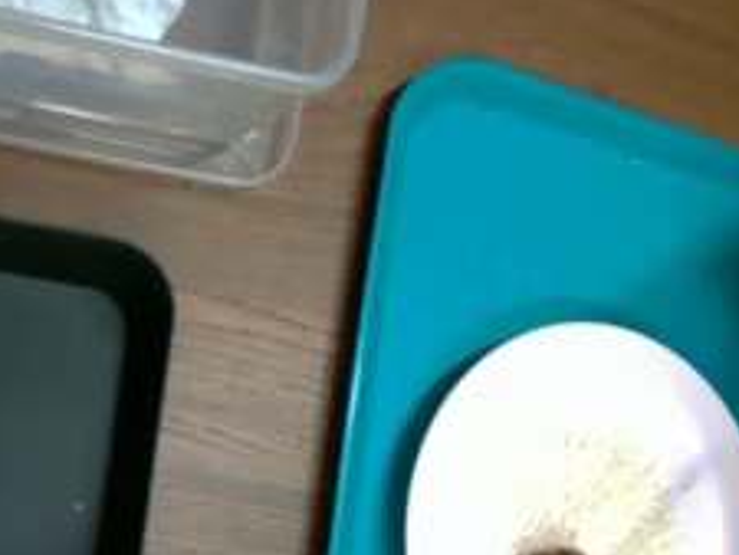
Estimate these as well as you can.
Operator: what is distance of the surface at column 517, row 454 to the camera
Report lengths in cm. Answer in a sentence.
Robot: The surface at column 517, row 454 has a depth from the camera of 46.3 cm.
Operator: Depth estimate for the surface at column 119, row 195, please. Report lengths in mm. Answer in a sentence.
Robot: Relative to the camera, the surface at column 119, row 195 sits at a depth of 435 mm.
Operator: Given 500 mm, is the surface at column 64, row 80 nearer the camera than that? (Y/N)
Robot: Y
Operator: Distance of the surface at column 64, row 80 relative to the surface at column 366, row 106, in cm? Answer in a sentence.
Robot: The straight-line distance between the surface at column 366, row 106 and the surface at column 64, row 80 is 14.7 cm.
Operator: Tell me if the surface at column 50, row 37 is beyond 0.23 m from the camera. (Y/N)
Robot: Y
